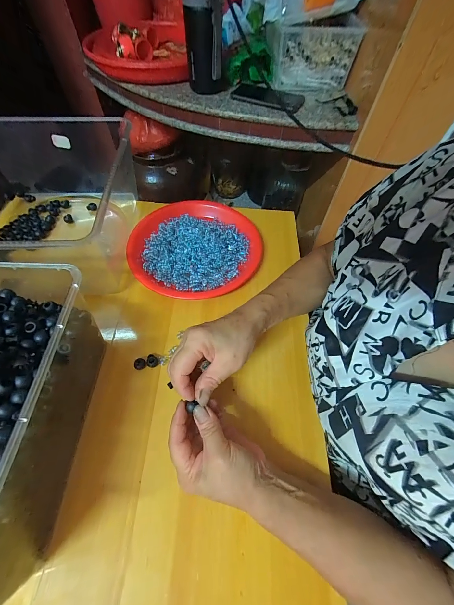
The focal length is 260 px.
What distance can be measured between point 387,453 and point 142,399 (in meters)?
0.276

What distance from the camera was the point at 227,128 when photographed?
63.2 centimetres

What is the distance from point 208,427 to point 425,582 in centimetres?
22.2

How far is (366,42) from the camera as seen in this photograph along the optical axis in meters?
0.588

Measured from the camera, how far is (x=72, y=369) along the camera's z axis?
0.984 feet

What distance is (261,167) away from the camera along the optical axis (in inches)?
49.08

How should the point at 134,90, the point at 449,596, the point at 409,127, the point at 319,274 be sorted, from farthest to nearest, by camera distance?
the point at 134,90 > the point at 409,127 > the point at 319,274 > the point at 449,596

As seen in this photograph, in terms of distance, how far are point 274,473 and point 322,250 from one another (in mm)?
300

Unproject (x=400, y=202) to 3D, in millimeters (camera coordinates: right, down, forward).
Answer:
(164, -94, 241)

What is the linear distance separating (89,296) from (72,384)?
15.1 cm

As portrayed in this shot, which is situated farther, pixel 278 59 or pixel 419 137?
pixel 278 59

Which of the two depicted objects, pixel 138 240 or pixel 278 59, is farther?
pixel 278 59

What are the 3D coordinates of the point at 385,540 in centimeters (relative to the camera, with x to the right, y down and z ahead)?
(14.9, 22.3, 24.1)

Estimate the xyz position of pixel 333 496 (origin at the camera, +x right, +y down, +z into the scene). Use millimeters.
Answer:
(113, 206, 272)

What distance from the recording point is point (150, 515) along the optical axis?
275mm

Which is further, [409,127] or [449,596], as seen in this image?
[409,127]

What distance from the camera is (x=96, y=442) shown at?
310 millimetres

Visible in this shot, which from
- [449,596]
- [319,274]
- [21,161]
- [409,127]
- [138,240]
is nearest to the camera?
[449,596]

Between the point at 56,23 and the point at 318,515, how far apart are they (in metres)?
1.164

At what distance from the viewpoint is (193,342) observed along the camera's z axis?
0.255m

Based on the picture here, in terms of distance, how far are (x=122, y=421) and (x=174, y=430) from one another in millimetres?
106

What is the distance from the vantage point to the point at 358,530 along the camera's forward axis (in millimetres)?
241

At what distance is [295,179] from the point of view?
1018mm
